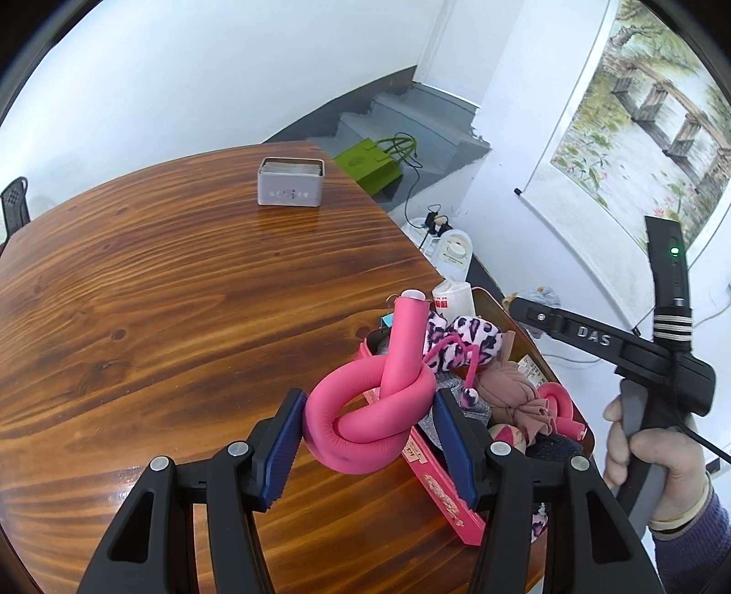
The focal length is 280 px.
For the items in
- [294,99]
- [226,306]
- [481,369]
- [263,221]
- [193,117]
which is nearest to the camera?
[481,369]

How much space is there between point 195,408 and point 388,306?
0.801 feet

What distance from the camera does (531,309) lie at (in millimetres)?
192

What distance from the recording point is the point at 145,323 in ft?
0.816

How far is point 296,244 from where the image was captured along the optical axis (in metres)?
0.375

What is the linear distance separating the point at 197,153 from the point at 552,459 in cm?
206.1

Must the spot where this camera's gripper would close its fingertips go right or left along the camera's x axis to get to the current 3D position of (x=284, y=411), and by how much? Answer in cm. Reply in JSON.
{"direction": "left", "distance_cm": 3.2}

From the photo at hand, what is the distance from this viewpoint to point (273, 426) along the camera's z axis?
89 mm

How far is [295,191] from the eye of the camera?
1.341 ft

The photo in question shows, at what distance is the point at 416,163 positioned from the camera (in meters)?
1.152

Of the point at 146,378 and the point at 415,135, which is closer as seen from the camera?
the point at 146,378

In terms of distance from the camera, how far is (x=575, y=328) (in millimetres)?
132

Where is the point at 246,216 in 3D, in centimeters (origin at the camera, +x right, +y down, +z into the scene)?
(-19.4, -16.5, 39.1)

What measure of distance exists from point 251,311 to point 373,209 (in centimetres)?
29.3

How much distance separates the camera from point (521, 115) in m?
0.863

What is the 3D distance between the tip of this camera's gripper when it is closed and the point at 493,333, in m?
0.127

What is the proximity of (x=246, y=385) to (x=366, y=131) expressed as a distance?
1639 millimetres

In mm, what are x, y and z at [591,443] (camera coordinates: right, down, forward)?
(243, 134, 215)

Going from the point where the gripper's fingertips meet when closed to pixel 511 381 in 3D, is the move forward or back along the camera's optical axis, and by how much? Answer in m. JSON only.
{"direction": "forward", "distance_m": 0.072}

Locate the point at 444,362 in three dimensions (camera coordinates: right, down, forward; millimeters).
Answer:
(55, 30, 201)

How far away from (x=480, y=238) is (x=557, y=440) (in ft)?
4.383

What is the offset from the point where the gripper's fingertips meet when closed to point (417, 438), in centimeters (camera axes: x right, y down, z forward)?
(3.6, 5.4, 6.8)

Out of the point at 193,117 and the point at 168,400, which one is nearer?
the point at 168,400

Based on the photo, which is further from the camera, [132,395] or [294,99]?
[294,99]

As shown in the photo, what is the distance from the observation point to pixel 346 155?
1154 mm

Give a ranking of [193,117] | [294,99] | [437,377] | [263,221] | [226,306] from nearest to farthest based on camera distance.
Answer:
[437,377] < [226,306] < [263,221] < [193,117] < [294,99]

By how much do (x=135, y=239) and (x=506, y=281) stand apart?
137.7 centimetres
